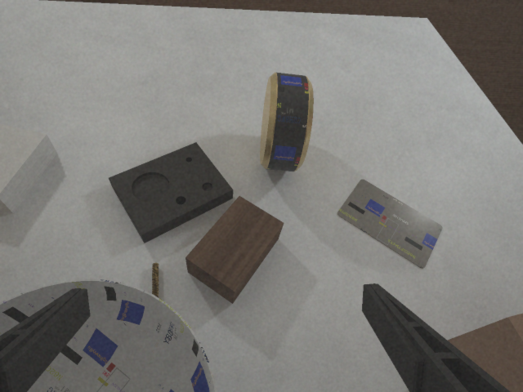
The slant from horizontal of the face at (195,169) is 0°.
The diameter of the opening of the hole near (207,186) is 1 centimeter.
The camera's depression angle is 55°.
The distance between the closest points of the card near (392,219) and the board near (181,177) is 10 centimeters.
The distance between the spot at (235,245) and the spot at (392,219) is 15 centimeters.
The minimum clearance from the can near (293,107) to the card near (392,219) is 5 centimeters.
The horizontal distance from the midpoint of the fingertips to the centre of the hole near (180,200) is 12 centimeters.
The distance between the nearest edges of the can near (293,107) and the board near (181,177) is 3 centimeters.
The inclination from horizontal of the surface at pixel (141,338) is 45°.
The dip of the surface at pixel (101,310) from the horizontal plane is 59°.
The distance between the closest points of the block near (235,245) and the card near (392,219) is 6 centimeters.
